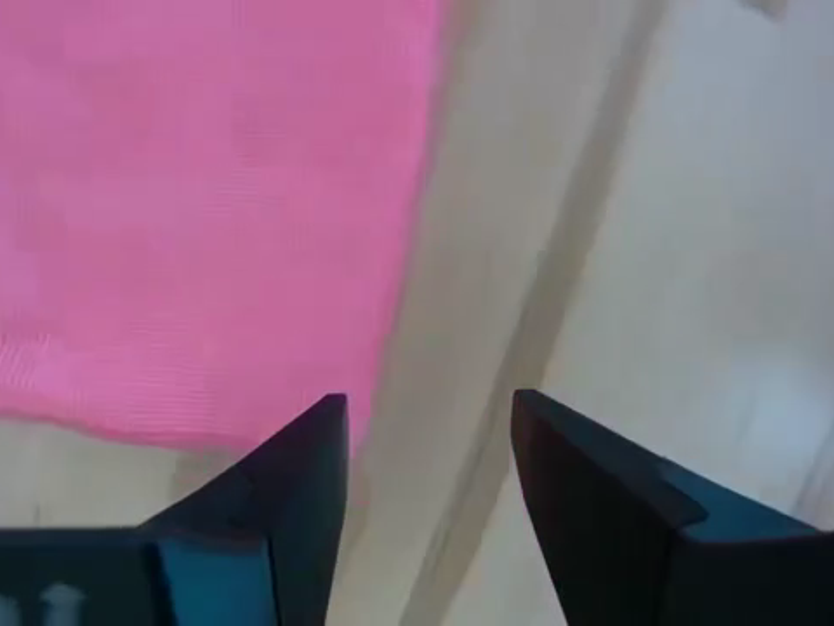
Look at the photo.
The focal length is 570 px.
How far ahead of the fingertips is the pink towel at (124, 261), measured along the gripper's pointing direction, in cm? ~6.7 cm.
